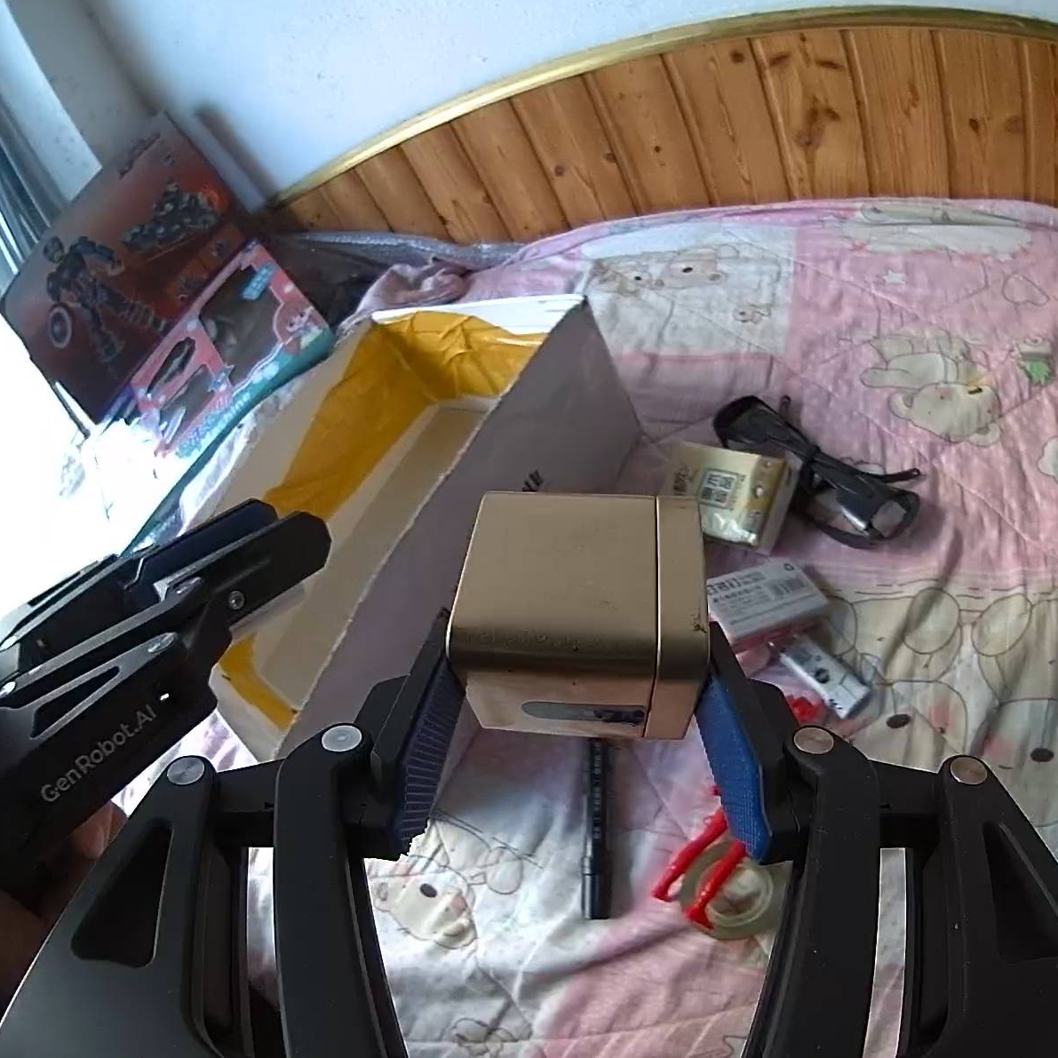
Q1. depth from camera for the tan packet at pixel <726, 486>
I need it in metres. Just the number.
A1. 0.301

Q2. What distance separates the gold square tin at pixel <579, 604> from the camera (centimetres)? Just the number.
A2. 10.4

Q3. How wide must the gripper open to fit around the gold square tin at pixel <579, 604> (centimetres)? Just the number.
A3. 4.9

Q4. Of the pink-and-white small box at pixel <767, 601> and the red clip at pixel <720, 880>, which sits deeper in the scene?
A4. pink-and-white small box

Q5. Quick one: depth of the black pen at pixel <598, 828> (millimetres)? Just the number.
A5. 229

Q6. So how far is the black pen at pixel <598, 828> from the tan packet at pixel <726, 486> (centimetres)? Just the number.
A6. 19.6

